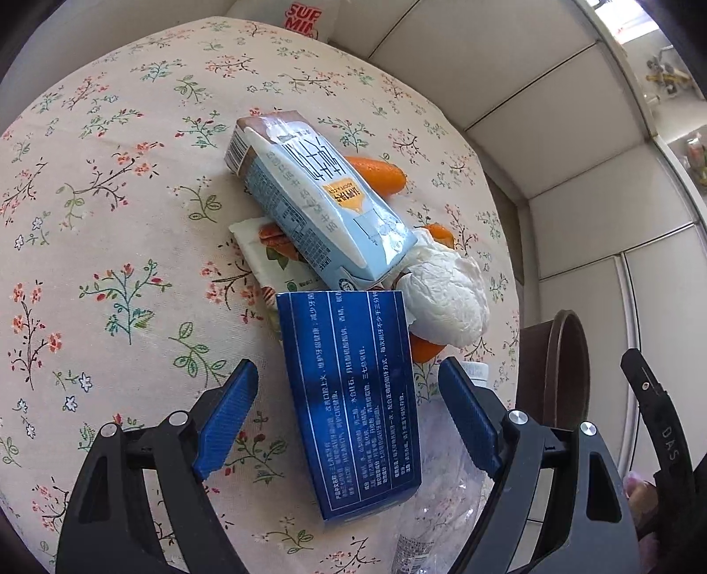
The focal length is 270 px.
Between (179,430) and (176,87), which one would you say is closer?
(179,430)

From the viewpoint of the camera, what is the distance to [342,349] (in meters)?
0.11

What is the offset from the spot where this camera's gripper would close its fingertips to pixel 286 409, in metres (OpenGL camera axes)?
(-0.035, -0.031, -0.009)

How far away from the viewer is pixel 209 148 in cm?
15.2

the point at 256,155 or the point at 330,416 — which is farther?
the point at 256,155

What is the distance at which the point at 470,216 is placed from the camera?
279mm

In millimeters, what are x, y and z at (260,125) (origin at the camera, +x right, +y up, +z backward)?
(-50, 94, -127)

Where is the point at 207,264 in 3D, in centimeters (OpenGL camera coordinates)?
(-7.9, 1.5, -13.8)

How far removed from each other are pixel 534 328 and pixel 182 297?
1.493 ft

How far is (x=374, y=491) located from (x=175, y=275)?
150mm

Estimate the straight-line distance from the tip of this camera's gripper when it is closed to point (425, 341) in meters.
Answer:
0.07

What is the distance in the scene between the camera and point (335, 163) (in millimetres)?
148

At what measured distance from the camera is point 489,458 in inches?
2.41

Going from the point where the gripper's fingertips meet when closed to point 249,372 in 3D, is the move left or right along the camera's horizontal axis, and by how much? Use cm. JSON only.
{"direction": "left", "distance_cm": 4.0}

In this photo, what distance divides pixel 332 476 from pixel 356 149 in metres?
0.24

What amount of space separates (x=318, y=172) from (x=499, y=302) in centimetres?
23.8

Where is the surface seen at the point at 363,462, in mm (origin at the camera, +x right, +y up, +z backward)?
(7, -76, -104)

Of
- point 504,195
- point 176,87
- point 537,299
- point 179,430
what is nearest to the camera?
point 179,430

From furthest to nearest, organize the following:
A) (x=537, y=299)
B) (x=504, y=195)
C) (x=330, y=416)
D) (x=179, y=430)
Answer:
1. (x=504, y=195)
2. (x=537, y=299)
3. (x=330, y=416)
4. (x=179, y=430)

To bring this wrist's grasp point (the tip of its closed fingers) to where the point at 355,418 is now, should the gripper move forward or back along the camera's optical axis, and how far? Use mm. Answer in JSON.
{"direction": "back", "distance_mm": 24}

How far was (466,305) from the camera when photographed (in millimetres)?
160

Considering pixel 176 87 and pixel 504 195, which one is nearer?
pixel 176 87

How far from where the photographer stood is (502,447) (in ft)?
0.20

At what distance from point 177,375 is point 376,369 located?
0.10 metres

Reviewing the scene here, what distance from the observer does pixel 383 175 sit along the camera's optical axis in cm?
19.4

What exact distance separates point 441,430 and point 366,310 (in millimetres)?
142

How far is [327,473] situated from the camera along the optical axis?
0.314 ft
